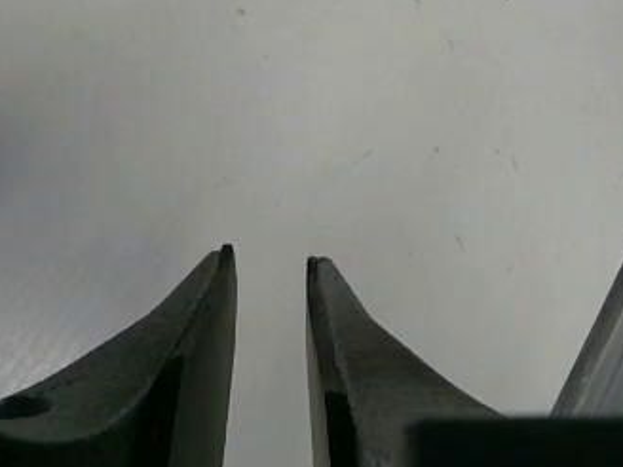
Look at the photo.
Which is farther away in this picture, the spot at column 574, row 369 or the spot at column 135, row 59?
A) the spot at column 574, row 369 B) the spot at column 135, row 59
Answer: A) the spot at column 574, row 369
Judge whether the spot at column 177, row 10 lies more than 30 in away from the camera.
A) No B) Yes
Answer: A) No
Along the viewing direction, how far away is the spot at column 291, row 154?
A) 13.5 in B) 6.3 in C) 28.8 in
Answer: A) 13.5 in
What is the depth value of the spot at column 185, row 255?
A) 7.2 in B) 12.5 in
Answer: B) 12.5 in
